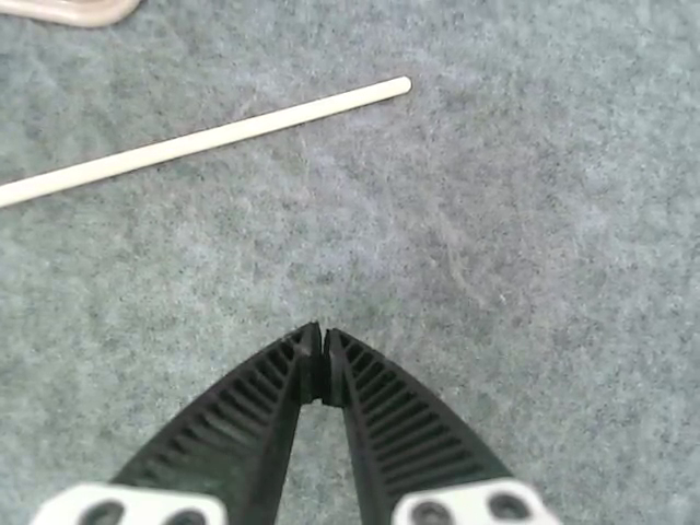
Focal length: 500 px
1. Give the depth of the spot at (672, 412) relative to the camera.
The camera is 18.1 cm from the spot at (672, 412).
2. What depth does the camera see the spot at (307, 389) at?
I'd say 11.7 cm.
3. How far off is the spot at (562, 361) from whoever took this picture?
It's roughly 17.5 cm from the lens.
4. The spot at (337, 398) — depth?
Its depth is about 11.7 cm.
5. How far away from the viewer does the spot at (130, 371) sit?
Roughly 14.7 cm from the viewpoint.
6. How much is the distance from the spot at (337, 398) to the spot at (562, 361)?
approx 9.7 cm
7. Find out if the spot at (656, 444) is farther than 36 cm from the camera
No.
